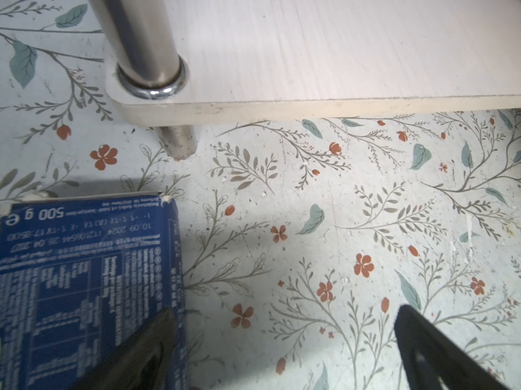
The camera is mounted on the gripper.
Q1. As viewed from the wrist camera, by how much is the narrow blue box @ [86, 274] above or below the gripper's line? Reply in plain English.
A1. Just 0.011 m up.

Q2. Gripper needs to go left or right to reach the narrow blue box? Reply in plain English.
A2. Left.

